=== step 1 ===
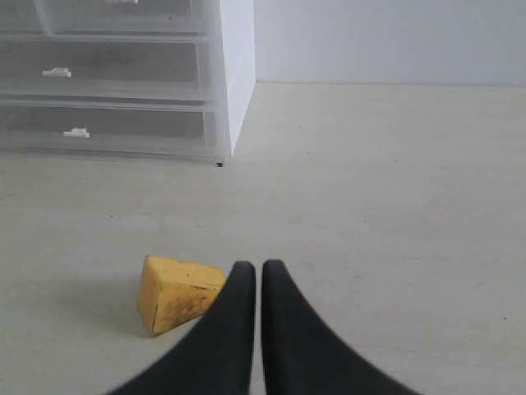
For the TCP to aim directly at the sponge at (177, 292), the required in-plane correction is 2.2 inches to the left and 4.0 inches down.
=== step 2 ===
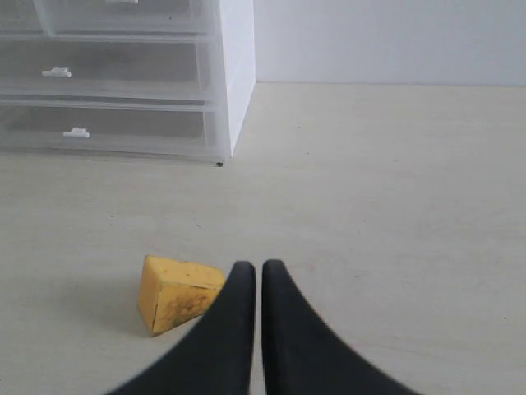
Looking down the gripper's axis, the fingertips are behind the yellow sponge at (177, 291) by 5.5 inches.
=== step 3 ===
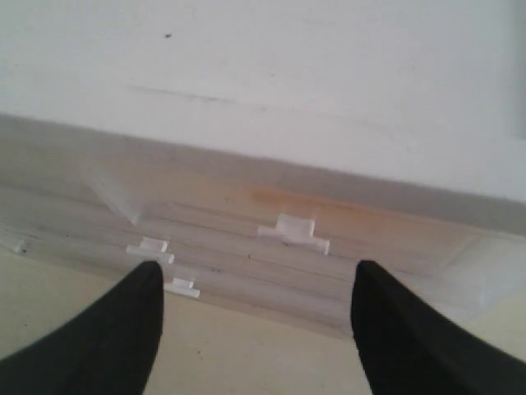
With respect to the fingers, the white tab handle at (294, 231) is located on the right.
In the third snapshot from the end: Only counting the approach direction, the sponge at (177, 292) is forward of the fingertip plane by 5.5 inches.
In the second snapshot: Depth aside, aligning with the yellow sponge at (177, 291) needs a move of 2.2 inches to the left and 4.0 inches down.
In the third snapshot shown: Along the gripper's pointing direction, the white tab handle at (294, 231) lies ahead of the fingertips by 1.6 inches.
